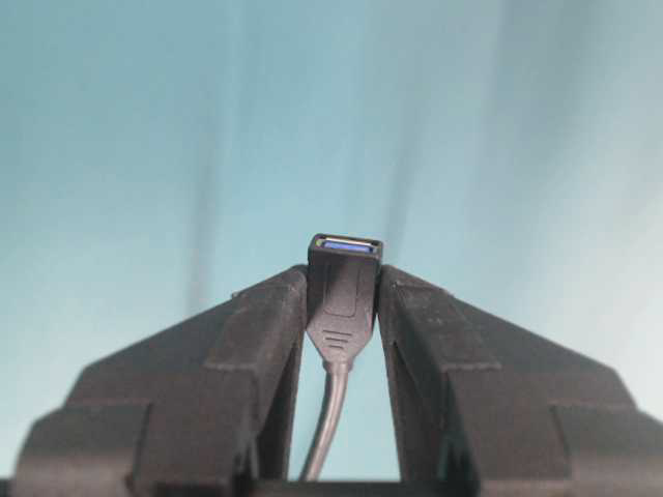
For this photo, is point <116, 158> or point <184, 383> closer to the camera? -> point <184, 383>
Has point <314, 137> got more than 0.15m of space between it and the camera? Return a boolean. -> true
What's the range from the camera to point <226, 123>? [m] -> 0.209m
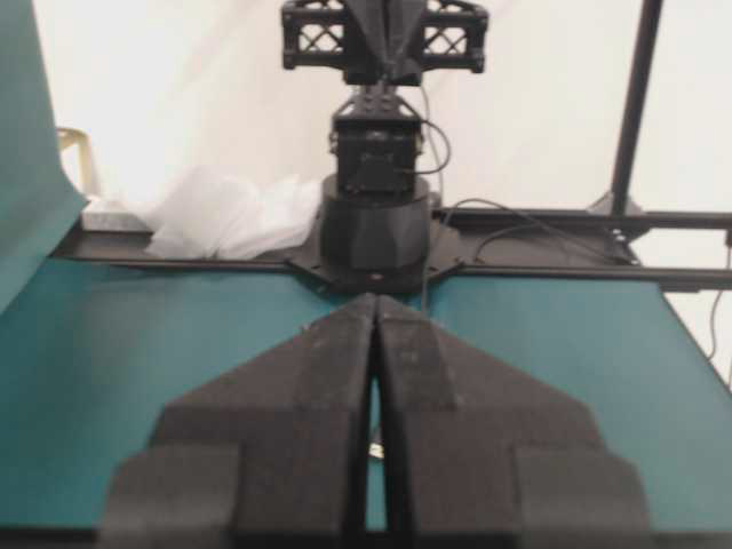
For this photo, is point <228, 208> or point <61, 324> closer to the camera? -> point <61, 324>
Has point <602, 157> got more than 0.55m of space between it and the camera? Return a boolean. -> true
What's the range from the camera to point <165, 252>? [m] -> 0.766m
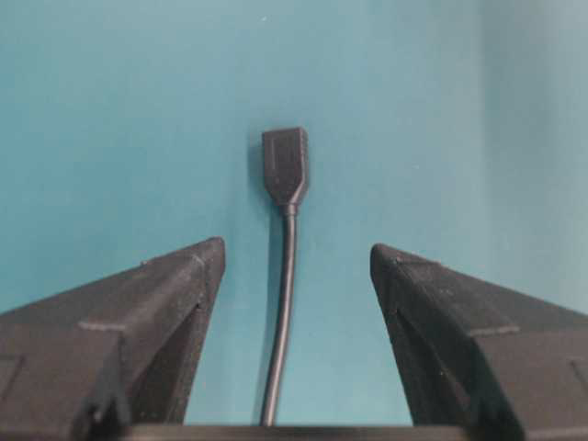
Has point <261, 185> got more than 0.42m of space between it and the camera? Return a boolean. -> false
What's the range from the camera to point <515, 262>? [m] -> 0.227m
